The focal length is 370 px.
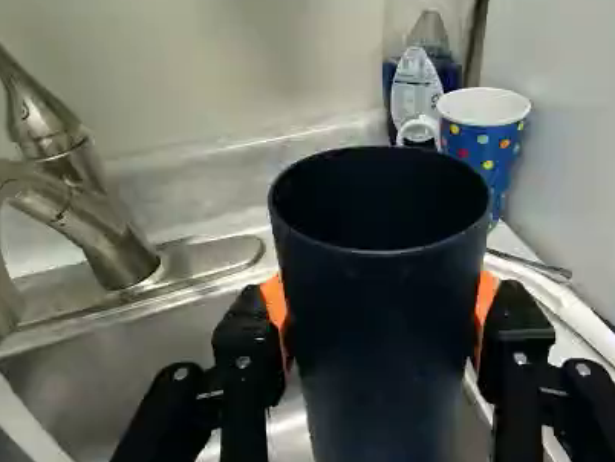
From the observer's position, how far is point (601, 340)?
0.252 m

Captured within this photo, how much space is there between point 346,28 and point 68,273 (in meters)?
0.403

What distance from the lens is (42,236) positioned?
0.465 m

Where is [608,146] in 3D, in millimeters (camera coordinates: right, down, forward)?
(227, -63, 234)

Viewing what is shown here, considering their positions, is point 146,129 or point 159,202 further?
point 159,202

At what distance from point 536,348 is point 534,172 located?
27.7 cm

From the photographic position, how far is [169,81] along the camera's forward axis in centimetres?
40.8

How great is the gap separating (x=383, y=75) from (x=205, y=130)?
216 mm

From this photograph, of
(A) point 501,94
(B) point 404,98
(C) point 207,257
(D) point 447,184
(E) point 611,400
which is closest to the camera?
(E) point 611,400

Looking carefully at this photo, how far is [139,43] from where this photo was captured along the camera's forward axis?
1.252 ft

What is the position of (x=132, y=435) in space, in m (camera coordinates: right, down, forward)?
(-0.047, 0.056, 0.116)

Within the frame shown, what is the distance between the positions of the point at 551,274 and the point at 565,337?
55 mm

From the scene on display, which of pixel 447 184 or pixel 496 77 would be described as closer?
pixel 447 184

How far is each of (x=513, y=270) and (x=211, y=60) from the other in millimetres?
372

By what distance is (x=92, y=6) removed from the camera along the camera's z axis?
0.358 m

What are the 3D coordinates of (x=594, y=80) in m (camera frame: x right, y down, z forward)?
(0.216, -0.114, 0.232)

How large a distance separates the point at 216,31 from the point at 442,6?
231 mm

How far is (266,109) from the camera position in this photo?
44.2 cm

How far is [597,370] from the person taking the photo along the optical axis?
0.348 feet

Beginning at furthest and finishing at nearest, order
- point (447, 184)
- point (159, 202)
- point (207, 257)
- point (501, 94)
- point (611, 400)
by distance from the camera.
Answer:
1. point (159, 202)
2. point (207, 257)
3. point (501, 94)
4. point (447, 184)
5. point (611, 400)

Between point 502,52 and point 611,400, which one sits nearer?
point 611,400

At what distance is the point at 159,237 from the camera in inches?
19.25

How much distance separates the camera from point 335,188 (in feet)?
0.531
